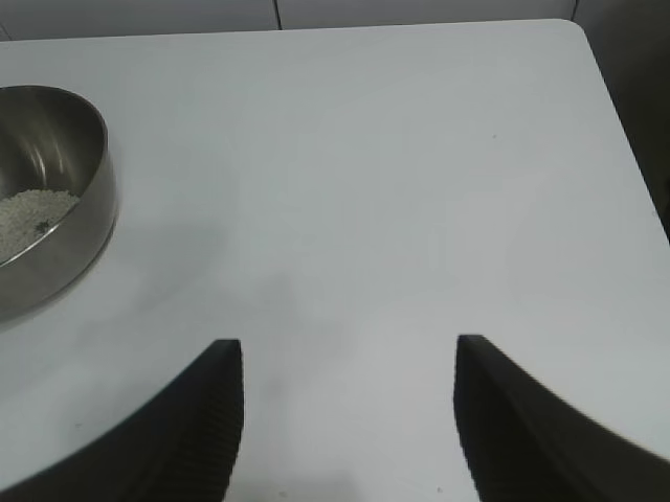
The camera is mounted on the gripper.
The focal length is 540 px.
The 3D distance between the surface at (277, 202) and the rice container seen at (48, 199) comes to 188 millimeters.
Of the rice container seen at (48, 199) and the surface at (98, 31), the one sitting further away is the surface at (98, 31).
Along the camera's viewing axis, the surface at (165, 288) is 382 millimeters out.
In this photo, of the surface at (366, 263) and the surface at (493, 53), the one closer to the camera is the surface at (366, 263).
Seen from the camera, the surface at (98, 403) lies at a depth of 327 millimeters.
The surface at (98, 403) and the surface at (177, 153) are 232 millimeters apart.
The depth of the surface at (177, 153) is 478 millimeters.
